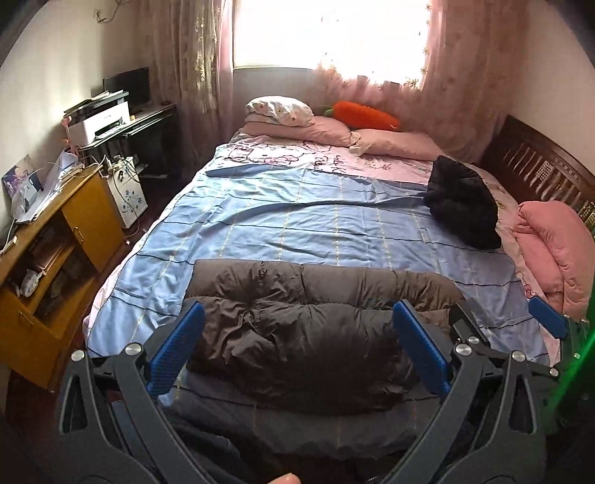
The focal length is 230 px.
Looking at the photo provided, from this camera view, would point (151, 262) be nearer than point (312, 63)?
Yes

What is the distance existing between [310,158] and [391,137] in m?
0.595

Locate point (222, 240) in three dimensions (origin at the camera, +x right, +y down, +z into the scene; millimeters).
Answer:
(-223, 3, 665)

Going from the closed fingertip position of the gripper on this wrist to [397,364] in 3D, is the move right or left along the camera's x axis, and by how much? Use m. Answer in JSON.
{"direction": "right", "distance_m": 0.180}

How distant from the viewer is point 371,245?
68.6 cm

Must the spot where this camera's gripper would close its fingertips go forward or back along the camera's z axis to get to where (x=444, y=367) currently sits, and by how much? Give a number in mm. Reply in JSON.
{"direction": "back", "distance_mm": 68}

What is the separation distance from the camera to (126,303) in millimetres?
447

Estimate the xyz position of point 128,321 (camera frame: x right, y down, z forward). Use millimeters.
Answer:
(-407, 197, 412)

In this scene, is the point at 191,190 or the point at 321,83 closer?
the point at 191,190

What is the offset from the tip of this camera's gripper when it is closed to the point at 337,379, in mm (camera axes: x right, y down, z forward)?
(68, 194, 188)

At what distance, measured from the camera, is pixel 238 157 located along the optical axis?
1.099 metres

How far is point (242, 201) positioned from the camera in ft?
2.663

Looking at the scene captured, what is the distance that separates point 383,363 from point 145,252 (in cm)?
68.5

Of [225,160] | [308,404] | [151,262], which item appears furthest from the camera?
[225,160]

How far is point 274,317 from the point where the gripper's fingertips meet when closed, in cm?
25.7

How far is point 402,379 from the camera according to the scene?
32.1cm

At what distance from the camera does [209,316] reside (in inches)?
14.51

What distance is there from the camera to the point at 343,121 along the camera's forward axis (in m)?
1.394

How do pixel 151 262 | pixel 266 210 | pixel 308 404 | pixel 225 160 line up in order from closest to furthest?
pixel 308 404 → pixel 151 262 → pixel 266 210 → pixel 225 160

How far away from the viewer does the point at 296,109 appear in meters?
1.219

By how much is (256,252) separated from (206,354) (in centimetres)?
34.6

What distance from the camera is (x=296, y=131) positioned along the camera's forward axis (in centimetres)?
126.8

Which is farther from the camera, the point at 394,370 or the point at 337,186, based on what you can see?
the point at 337,186

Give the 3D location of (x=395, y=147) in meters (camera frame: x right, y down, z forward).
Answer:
(0.595, -0.555, 1.202)

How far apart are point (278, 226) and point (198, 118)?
4.424ft

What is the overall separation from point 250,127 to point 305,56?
26.97 inches

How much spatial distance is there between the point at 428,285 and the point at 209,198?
783 millimetres
